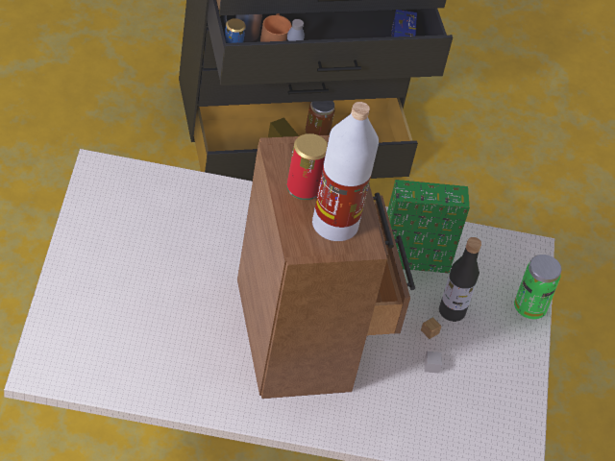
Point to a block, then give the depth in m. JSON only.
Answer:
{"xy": [432, 362], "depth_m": 3.423}

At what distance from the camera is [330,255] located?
3045 mm

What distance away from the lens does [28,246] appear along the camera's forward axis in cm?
463.3

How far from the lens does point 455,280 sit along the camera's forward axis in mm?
3449

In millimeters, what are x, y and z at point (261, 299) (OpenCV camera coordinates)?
(-91, 137, 3268)

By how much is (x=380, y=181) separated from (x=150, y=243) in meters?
1.51

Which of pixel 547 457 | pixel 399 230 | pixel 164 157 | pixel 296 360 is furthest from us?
pixel 164 157

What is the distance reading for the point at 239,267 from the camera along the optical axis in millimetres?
3497

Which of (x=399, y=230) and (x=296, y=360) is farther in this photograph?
(x=399, y=230)

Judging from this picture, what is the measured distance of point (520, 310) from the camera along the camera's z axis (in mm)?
3565

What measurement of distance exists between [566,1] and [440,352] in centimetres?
249.4

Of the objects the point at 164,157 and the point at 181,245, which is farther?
the point at 164,157

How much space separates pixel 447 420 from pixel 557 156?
6.354 ft

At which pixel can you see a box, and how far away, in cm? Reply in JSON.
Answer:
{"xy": [429, 222], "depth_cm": 349.7}

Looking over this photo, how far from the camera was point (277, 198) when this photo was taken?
312.1cm

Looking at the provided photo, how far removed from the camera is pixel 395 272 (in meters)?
3.27

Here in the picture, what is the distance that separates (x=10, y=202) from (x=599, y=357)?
1.74 meters

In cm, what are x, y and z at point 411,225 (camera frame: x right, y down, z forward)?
(22.2, -1.1, 350.4)

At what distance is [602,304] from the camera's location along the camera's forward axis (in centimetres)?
476.9
